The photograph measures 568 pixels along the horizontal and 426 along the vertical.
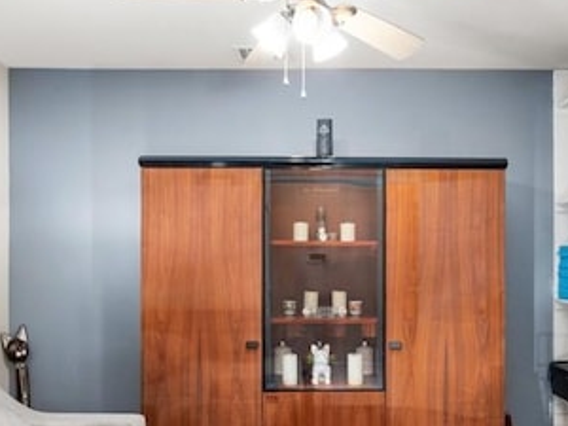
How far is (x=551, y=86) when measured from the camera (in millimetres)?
3538

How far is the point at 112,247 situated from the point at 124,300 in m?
0.32

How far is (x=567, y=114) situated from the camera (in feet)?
11.5

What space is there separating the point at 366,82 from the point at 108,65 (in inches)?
58.0

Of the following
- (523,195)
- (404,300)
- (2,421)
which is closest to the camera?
(2,421)

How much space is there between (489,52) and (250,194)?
4.86ft

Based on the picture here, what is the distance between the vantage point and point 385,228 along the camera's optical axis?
3.04 metres

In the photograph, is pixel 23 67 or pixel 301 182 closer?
pixel 301 182

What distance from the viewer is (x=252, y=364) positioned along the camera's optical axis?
9.84ft

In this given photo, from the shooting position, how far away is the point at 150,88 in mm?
3739

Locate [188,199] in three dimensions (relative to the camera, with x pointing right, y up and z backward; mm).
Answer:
(-469, 54, -3121)

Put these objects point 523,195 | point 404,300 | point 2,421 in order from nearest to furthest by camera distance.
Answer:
1. point 2,421
2. point 404,300
3. point 523,195

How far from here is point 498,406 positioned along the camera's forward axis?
2.86m

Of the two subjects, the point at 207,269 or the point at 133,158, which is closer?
the point at 207,269

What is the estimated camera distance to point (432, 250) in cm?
299

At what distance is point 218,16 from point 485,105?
1623 mm

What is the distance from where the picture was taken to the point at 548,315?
3.42m

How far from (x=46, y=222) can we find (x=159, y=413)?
140 centimetres

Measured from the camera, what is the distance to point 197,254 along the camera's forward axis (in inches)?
121

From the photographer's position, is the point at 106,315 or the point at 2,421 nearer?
the point at 2,421

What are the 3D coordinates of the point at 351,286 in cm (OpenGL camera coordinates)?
(36, -39, -314)

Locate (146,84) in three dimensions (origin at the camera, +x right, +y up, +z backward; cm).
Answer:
(-78, 73, -374)

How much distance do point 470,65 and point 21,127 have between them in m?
2.62
